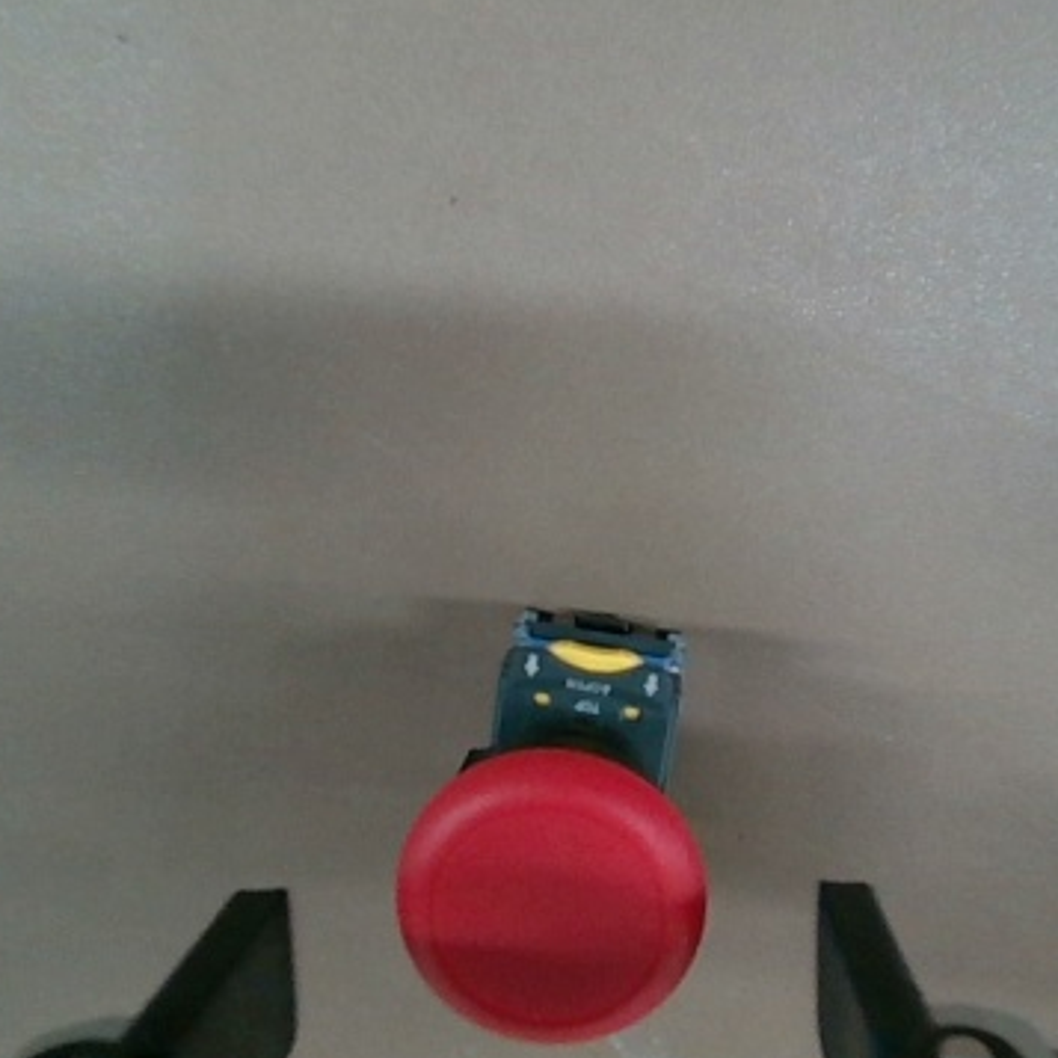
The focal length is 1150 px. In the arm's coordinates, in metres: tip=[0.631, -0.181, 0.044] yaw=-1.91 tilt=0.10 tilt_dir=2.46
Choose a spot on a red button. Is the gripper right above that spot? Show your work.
Red button: at (555, 896)
Spot straight below the gripper: (556, 933)
Offset right in the image: about 0.002 m
Offset up in the image: about 0.019 m
Image right, in the arm's axes = (cos(yaw), sin(yaw)) = (cos(-1.91), sin(-1.91)) = (-0.333, -0.943)
Image up, in the arm's axes = (-sin(yaw), cos(yaw)) = (0.943, -0.333)
Move = offset right * image right + offset up * image up = 0.002 * (-0.333, -0.943) + 0.019 * (0.943, -0.333) = (0.017, -0.008) m
New position = tip + move = (0.631, -0.181) + (0.017, -0.008) = (0.648, -0.189) m
Length of the move = sqrt(0.017^2 + (-0.008)^2) = 0.019 m
Lined up (within 0.02 m)? 0.019 < 0.02, so yes
